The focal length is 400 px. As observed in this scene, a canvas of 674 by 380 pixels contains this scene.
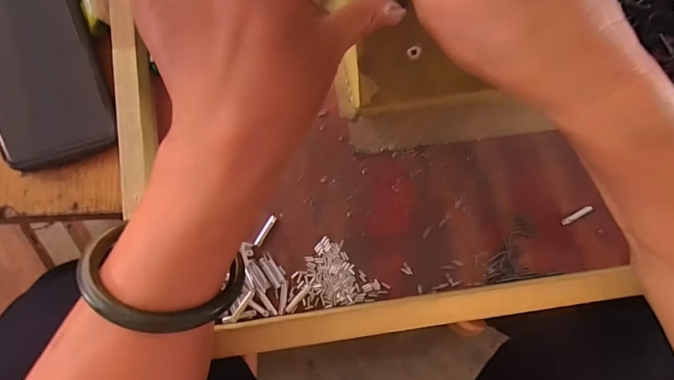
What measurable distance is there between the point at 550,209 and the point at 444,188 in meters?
0.075

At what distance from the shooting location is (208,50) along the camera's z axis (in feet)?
0.528

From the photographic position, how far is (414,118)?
28.5cm

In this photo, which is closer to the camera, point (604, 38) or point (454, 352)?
point (604, 38)

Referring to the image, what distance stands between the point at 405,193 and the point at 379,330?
9.3 cm

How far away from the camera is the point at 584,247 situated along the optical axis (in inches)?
10.90

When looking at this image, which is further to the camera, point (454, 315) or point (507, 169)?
point (507, 169)

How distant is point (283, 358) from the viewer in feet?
2.316

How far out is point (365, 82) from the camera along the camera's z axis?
0.255m

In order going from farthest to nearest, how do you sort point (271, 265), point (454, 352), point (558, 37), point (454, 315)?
point (454, 352) → point (271, 265) → point (454, 315) → point (558, 37)

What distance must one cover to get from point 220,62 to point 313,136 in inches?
4.94

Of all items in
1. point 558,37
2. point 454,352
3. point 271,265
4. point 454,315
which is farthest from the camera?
point 454,352

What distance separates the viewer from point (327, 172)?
279 millimetres

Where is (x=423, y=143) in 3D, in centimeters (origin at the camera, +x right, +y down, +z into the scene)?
(6.1, -3.3, 28.5)

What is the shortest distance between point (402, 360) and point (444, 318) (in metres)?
0.561

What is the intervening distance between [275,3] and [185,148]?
0.069 meters

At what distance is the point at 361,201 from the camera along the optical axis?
0.912ft

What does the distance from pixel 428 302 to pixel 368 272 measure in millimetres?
45

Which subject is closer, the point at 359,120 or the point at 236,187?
the point at 236,187

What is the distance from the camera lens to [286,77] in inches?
6.55

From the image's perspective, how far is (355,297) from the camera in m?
0.266

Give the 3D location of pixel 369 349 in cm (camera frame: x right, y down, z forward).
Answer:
(6.1, 29.5, 74.3)

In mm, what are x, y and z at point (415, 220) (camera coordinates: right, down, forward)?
(54, 21, 277)
